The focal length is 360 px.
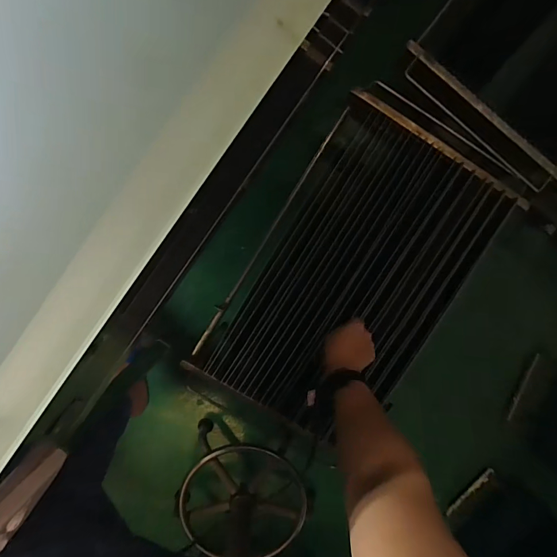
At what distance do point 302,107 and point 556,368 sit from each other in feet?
3.471

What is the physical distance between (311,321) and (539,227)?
28.00 inches

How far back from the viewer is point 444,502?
1134mm

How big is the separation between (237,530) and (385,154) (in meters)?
0.813

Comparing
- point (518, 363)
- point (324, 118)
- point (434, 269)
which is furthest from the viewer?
point (518, 363)

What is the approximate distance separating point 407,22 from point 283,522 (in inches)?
47.40

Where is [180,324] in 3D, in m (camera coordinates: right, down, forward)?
(-0.266, 0.125, 0.973)

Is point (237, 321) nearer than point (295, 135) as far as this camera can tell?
Yes

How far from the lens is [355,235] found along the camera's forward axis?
68.3cm

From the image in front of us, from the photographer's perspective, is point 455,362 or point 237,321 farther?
point 455,362

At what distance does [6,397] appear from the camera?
0.188 metres

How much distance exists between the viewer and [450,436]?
1.130m

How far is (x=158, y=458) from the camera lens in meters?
0.964

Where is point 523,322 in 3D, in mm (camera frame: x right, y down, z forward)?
(720, 129, 1056)

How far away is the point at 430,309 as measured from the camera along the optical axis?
69.5 centimetres

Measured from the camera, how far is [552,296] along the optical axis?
98.5cm

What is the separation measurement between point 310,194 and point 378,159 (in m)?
0.139

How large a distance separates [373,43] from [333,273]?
0.548 m

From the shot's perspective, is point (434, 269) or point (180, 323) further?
point (180, 323)

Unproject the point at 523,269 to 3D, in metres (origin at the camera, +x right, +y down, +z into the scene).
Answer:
(0.692, -0.025, 1.018)

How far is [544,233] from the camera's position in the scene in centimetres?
94.5

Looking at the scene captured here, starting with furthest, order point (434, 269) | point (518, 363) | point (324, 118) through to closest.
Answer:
point (518, 363) → point (324, 118) → point (434, 269)

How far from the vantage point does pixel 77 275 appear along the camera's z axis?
0.187 metres
